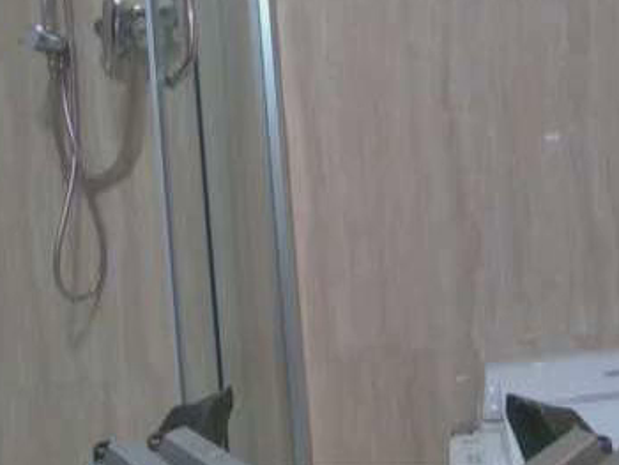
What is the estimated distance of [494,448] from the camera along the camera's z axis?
884mm

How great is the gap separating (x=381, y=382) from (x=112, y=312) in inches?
23.99

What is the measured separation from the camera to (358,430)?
1.232 m

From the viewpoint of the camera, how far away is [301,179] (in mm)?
1229

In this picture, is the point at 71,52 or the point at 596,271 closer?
the point at 596,271

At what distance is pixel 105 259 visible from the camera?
131.6 centimetres

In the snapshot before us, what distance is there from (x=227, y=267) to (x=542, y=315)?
0.644 meters

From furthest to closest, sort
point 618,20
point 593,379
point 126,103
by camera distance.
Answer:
point 126,103, point 618,20, point 593,379

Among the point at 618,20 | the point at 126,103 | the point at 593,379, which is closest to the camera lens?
the point at 593,379

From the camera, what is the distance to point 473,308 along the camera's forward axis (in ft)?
3.836

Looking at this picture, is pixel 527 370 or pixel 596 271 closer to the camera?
pixel 527 370

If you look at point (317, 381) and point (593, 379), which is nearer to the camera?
point (593, 379)

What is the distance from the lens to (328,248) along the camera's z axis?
48.24 inches

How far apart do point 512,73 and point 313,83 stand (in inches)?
16.01

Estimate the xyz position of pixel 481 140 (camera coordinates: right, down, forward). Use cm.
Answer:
(35.3, -14.0, 115.0)

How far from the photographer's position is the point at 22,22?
1.334 m

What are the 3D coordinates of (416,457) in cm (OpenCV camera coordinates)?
(22.7, 35.6, 120.2)

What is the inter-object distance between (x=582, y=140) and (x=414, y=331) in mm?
446

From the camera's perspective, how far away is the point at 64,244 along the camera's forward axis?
52.67 inches

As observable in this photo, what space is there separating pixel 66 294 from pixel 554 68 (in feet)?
3.670

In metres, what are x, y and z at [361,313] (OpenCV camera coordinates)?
(0.113, 0.130, 1.218)

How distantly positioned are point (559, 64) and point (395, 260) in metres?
0.444

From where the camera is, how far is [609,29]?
1.093 metres
